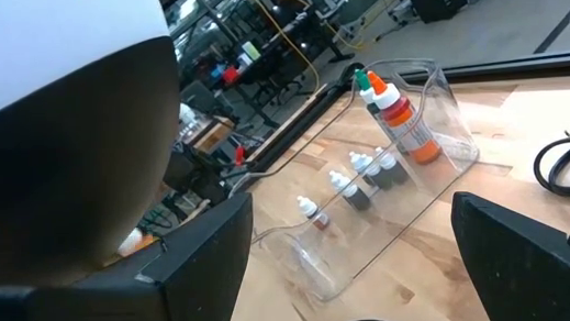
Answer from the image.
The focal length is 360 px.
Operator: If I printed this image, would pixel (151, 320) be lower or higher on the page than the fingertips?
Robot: Lower
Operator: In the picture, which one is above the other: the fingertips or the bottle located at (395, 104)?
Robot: The bottle located at (395, 104)
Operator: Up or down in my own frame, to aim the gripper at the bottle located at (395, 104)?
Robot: Down
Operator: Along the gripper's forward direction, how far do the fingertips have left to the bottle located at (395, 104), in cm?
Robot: 27.4 cm
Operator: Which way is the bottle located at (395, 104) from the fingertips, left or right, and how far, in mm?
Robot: Right 61 mm
